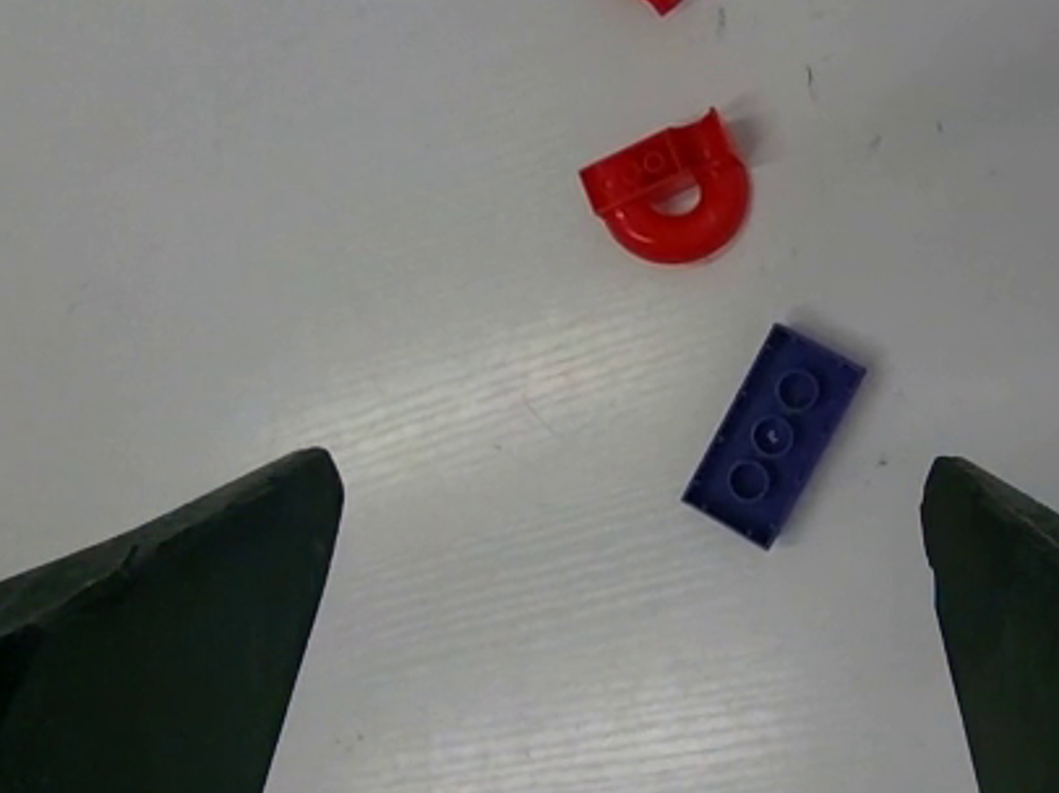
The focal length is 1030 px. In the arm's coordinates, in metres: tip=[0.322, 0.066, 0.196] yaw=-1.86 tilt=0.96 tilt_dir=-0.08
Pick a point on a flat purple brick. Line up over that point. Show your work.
Flat purple brick: at (775, 431)
Spot straight below the gripper: (813, 444)
Error right in the image ≈ -0.012 m
Error up in the image ≈ 0.004 m
Image right, in the arm's axes = (cos(yaw), sin(yaw)) = (cos(-1.86), sin(-1.86)) = (-0.285, -0.958)
Image up, in the arm's axes = (-sin(yaw), cos(yaw)) = (0.958, -0.285)
Move = error right · image right + error up · image up = -0.012 · (-0.285, -0.958) + 0.004 · (0.958, -0.285) = (0.007, 0.010) m
Target = tip + move = (0.322, 0.066) + (0.007, 0.010) = (0.329, 0.076) m
Distance to move = √(0.007² + 0.010²) = 0.012 m
Lined up to begin with (within 0.02 m)? 0.012 < 0.02, so yes
